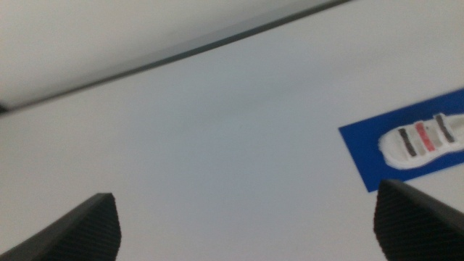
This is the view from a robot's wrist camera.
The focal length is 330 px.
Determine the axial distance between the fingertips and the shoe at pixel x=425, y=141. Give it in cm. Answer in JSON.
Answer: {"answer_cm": 29}
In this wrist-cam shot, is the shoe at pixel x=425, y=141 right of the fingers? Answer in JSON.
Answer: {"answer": true}
